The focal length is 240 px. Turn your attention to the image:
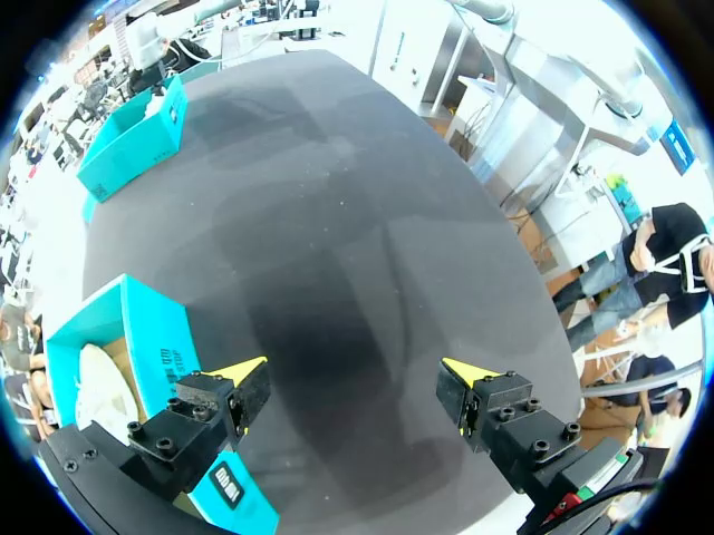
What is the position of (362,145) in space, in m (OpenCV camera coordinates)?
(0.015, -0.277, 0.460)

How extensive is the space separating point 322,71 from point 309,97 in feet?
0.805

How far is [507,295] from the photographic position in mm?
370

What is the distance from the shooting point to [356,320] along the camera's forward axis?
325 mm

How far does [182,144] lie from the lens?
1.386 feet

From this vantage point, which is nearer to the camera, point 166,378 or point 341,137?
point 166,378

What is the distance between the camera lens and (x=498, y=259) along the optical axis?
396 mm

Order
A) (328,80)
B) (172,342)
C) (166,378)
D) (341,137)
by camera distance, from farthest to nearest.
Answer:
(328,80), (341,137), (172,342), (166,378)

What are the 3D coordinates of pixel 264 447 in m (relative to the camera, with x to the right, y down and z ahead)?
(-0.124, 0.239, 0.241)

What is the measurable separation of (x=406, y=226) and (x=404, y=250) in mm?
47

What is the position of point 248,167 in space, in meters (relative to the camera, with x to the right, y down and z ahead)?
(-0.214, -0.211, 0.405)

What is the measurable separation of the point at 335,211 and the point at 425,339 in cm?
25.0

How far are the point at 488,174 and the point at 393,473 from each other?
0.893m

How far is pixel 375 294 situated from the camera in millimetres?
342

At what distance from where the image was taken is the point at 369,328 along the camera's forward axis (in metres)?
0.323

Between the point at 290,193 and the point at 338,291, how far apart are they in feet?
0.648

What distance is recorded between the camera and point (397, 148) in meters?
0.471

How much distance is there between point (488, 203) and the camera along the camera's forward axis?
447 millimetres

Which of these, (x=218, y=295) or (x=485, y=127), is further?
(x=485, y=127)

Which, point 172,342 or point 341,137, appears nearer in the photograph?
point 172,342

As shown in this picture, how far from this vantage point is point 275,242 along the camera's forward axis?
35.3 cm

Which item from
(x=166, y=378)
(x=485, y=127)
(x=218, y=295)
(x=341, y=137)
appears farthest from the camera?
(x=485, y=127)

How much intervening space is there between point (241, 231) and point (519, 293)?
51.5 cm
